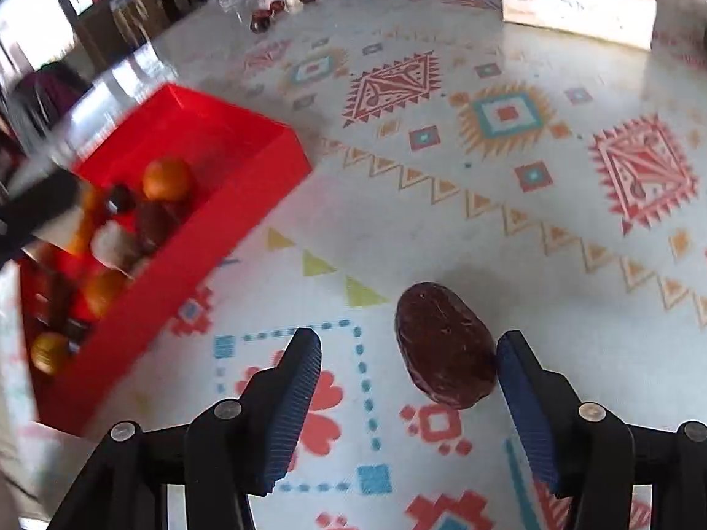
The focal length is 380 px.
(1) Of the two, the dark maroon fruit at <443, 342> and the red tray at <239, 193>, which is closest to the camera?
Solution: the dark maroon fruit
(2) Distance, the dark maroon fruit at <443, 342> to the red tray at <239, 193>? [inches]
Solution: 5.3 in
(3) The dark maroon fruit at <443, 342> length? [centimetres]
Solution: 4.7 cm
